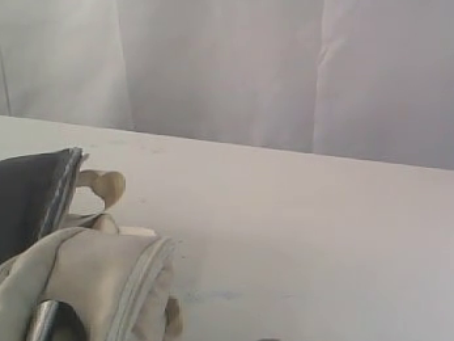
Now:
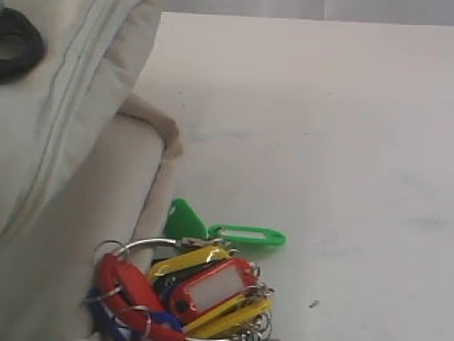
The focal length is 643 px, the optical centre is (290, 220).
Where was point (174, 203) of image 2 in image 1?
out of view
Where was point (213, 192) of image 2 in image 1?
out of view
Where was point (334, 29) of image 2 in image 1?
[319, 165]
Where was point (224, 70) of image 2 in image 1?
[220, 213]
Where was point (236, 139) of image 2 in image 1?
[227, 300]
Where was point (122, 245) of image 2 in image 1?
out of view
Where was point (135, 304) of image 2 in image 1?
out of view
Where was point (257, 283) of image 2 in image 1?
out of view
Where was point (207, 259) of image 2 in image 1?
out of view
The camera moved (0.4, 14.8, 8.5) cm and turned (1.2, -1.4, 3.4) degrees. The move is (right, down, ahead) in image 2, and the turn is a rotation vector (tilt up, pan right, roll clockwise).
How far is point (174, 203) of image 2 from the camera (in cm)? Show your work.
Match in image 1: out of view, so can't triangulate
Depth by eye ≈ 39.7 cm
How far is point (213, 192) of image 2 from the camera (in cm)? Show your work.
Match in image 1: out of view, so can't triangulate
Depth by eye ≈ 43.3 cm
